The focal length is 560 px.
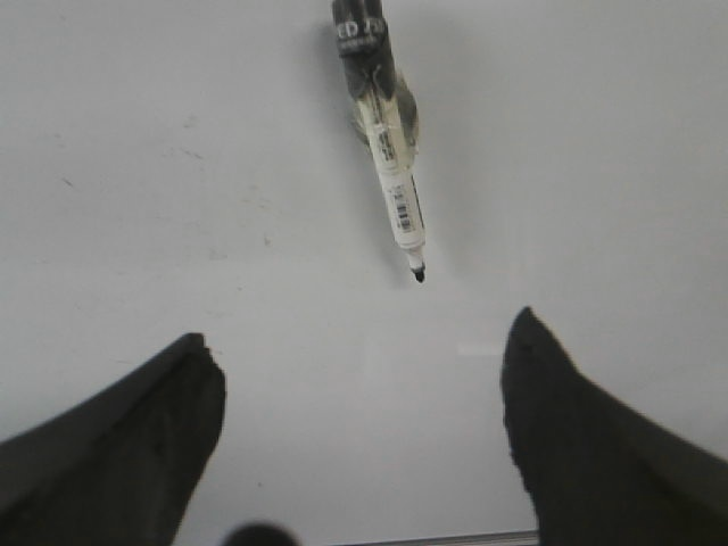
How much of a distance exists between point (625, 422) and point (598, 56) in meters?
0.216

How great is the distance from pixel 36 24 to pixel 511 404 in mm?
233

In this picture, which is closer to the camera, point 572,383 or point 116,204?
point 572,383

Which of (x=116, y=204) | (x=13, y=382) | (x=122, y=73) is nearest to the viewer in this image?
(x=122, y=73)

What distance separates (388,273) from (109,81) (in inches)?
6.09

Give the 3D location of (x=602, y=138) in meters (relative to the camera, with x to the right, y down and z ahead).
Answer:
(0.114, -0.052, 0.269)

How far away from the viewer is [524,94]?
257 mm

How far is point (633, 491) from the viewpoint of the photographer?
7.3 cm

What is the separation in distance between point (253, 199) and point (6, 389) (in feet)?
0.554

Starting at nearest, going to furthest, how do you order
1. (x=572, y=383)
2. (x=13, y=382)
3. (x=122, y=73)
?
(x=572, y=383)
(x=122, y=73)
(x=13, y=382)

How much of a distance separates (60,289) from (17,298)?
0.84 inches

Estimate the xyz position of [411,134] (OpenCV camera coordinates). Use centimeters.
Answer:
(2.0, -4.9, 24.3)

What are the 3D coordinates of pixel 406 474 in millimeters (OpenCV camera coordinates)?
(26, 141, 348)

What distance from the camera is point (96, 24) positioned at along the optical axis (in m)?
0.229

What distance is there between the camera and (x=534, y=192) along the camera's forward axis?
10.91 inches

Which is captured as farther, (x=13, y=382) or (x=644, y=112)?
(x=13, y=382)

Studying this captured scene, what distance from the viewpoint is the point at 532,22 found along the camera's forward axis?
0.803ft

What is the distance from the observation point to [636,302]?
310 mm

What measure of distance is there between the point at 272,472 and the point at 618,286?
226mm

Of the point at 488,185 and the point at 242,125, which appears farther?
the point at 488,185

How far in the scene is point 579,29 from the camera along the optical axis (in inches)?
9.75

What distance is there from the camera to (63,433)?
76 millimetres

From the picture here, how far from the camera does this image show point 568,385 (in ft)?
0.300
